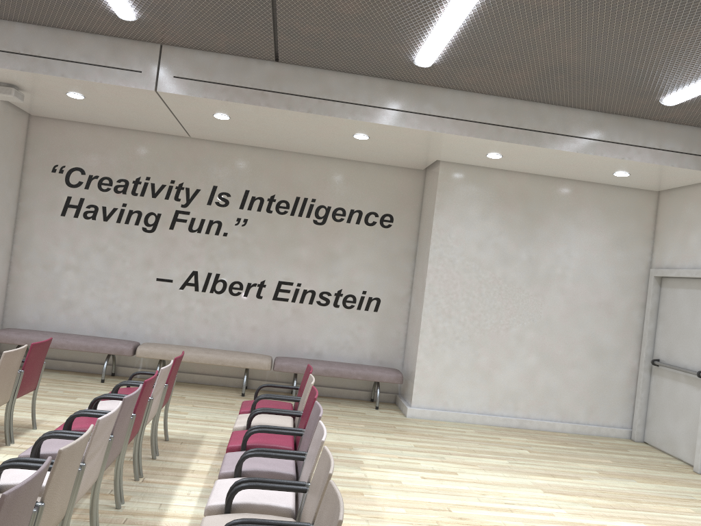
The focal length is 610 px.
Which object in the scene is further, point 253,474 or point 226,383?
point 226,383

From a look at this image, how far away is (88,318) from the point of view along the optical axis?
28.3 feet

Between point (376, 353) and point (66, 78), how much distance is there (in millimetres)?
5410

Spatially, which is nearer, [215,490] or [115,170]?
[215,490]

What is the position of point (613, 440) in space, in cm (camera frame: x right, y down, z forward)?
(361, 242, 833)

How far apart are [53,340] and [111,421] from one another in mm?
5200

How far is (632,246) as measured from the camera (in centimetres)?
857

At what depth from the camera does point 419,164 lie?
866 centimetres

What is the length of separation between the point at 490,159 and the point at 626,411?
4082 mm

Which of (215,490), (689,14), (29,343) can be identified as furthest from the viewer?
(29,343)

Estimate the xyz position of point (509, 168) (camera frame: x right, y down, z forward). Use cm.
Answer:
(216, -128, 823)

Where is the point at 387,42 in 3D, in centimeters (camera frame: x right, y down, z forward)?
(35, -205, 563)

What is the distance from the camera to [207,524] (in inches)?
122

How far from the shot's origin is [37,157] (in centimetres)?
856

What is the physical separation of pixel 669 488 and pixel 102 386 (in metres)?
6.75

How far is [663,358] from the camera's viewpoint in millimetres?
8173

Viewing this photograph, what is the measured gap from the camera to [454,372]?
327 inches

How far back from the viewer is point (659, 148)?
7.01 m

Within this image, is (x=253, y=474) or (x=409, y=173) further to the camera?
(x=409, y=173)

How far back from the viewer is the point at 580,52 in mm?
5324

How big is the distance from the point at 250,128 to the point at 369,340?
352 cm

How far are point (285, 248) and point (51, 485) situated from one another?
628 cm

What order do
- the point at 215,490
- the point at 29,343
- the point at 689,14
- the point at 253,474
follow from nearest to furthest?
the point at 215,490 < the point at 253,474 < the point at 689,14 < the point at 29,343
